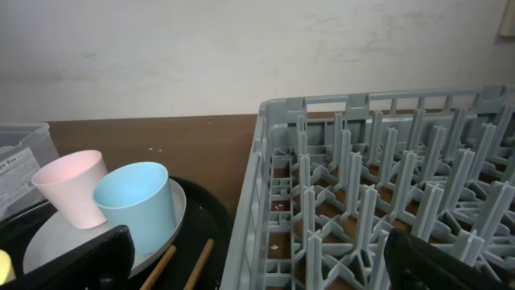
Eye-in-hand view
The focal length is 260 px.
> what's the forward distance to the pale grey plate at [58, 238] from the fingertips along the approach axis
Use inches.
7.0in from the fingertips.
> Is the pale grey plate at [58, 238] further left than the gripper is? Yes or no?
Yes
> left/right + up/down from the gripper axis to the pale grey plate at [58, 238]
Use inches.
It's 10.0in to the left and 6.9in down.
